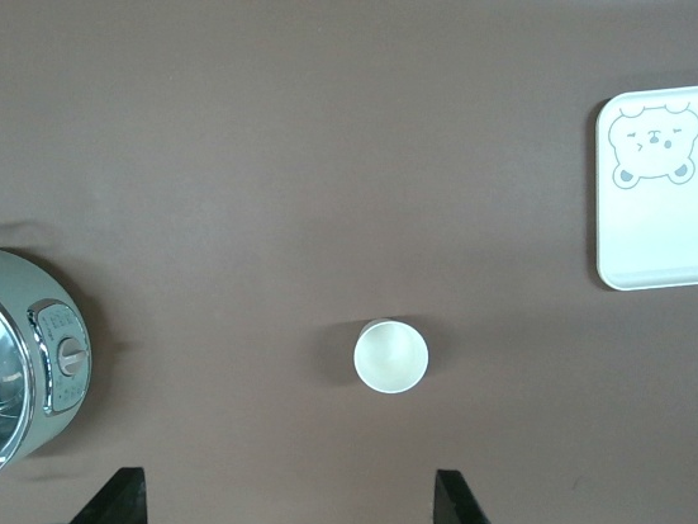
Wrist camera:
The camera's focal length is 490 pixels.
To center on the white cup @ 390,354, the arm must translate right.
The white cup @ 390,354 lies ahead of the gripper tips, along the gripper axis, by 0.423 m.
